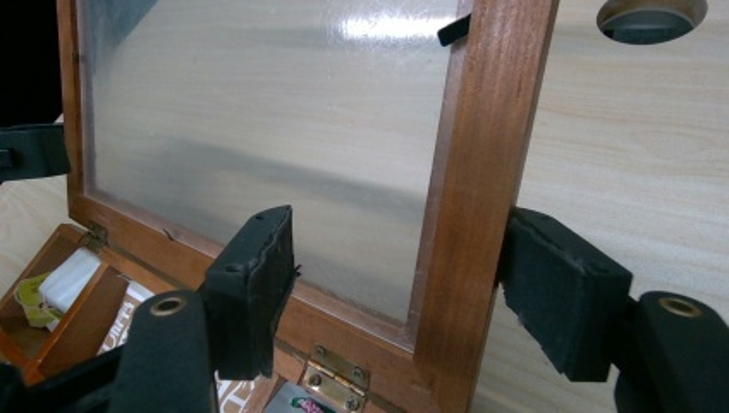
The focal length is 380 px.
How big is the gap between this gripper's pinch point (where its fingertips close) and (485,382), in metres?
0.09

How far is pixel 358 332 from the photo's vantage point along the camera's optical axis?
12.7cm

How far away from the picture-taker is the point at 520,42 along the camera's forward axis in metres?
0.08

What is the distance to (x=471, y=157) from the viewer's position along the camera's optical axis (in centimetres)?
8.5

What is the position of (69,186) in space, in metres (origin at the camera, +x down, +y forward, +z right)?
(-0.012, 0.237, -0.188)

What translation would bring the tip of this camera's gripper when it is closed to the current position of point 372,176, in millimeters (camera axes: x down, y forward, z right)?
(-24, 113, -4)

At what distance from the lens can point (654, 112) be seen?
18.2 centimetres

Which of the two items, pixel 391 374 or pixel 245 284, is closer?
pixel 245 284

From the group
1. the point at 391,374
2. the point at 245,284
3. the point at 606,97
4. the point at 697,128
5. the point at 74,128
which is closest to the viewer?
the point at 245,284

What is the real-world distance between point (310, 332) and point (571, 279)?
0.10 meters

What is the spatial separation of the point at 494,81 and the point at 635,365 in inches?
2.33

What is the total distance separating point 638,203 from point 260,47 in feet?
1.03

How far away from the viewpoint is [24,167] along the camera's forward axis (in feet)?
0.58

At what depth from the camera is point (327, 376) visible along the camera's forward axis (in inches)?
5.01

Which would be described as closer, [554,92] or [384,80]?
[554,92]

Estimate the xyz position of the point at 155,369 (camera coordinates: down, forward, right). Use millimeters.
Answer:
(22, 50, -28)

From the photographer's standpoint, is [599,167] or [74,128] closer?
[599,167]

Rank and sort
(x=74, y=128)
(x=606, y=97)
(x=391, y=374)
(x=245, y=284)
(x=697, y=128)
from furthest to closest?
(x=74, y=128), (x=606, y=97), (x=697, y=128), (x=391, y=374), (x=245, y=284)

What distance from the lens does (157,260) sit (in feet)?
0.61

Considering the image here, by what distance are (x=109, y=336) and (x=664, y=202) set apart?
0.907 ft

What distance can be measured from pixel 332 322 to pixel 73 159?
0.21m

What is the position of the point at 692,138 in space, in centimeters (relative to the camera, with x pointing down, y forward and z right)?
(-3.1, 17.1, 15.1)

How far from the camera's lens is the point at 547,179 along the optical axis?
0.611ft

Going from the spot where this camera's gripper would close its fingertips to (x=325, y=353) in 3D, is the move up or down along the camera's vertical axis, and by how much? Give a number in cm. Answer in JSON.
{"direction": "down", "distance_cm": 4.6}

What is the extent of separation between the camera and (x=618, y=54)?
0.20 m

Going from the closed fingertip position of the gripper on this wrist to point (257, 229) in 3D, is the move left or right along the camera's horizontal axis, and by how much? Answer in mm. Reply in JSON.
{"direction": "left", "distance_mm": 33}

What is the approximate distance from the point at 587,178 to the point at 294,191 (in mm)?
164
